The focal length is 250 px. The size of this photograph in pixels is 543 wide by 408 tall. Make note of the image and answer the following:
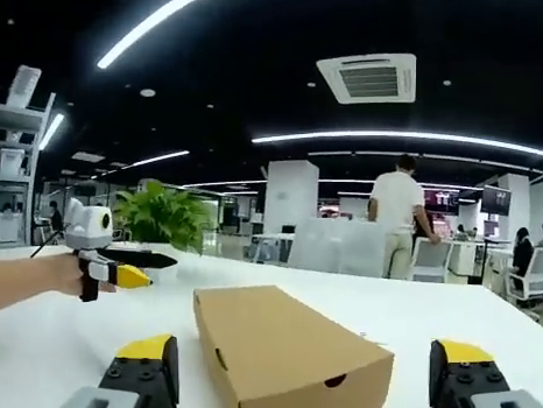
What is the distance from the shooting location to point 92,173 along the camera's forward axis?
17.437 feet

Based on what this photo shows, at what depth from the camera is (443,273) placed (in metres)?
1.965

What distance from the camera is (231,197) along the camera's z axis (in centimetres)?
548.3

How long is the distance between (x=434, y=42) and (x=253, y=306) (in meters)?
2.508

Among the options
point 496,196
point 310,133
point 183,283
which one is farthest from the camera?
point 310,133

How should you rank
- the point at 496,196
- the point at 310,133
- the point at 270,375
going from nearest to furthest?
the point at 270,375 → the point at 496,196 → the point at 310,133

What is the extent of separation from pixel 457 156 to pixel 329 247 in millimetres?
4782

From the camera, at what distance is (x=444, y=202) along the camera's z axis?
273.1 cm

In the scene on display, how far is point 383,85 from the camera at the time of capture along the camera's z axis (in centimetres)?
221.8

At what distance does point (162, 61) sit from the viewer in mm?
2279

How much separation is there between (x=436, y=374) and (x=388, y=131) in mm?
4102

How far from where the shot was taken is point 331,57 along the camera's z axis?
1.976 meters

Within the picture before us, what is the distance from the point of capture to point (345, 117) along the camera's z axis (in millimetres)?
3392

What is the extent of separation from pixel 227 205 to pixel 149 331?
5.024m

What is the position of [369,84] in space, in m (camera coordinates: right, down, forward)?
(1.015, -1.323, 2.270)

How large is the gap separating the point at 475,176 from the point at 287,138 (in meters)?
4.763

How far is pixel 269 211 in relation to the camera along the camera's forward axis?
506.9 centimetres

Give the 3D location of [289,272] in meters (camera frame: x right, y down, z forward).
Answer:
(0.076, 0.292, 1.022)

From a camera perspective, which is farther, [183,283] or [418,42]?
[418,42]

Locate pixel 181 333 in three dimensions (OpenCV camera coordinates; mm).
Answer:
(-176, 237, 392)

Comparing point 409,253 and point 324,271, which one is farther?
point 409,253

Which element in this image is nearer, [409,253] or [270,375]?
[270,375]

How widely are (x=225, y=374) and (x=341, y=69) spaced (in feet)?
8.335
